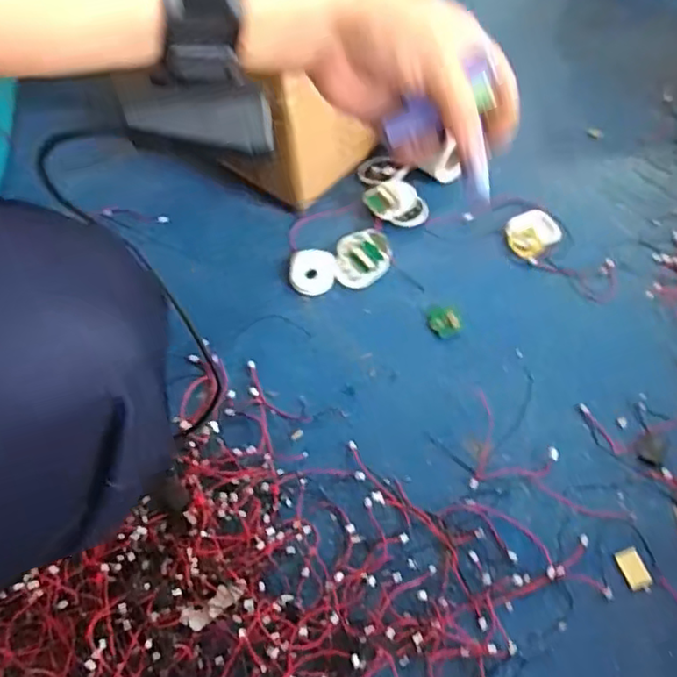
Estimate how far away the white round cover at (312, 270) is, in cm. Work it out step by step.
Opposite edges: (287, 272), (337, 272)
Real span: about 5.7 cm
Apparent span = 337 - 287 = 50 px
Focal length: about 620 px
Distance = focal length * real span / apparent span = 620 * 5.7 / 50 = 70.7 cm
